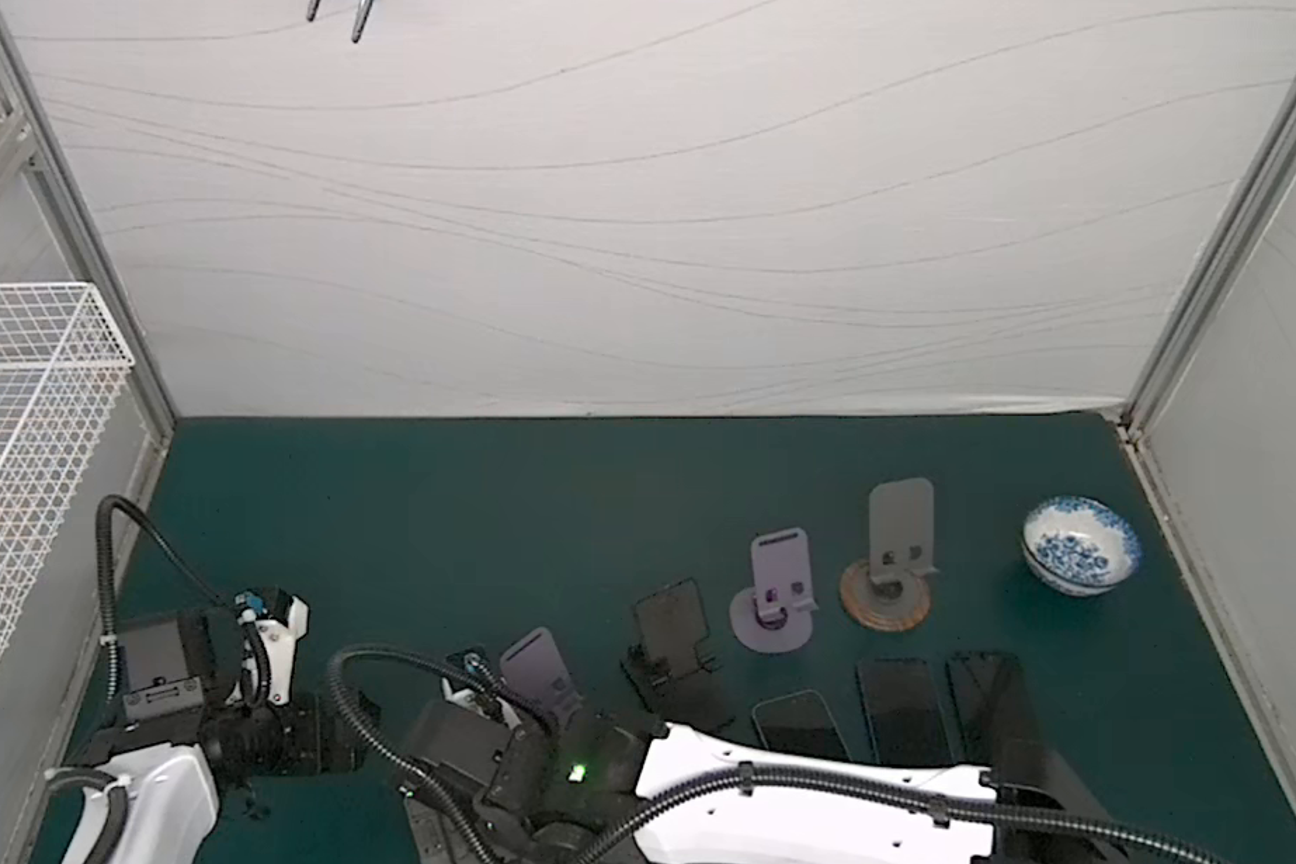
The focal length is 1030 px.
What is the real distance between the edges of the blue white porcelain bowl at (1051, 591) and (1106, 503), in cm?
11.8
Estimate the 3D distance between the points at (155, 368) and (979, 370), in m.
0.977
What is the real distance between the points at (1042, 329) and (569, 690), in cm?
69.3
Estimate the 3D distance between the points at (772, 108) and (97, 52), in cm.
62.1
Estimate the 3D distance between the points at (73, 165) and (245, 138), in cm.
17.5
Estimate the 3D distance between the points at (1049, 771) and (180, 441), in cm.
107.7
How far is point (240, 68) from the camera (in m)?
0.941
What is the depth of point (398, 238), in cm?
107.3
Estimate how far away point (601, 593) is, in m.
0.911
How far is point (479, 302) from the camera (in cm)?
114.0
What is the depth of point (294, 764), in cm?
79.2
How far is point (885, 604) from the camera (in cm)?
107.0
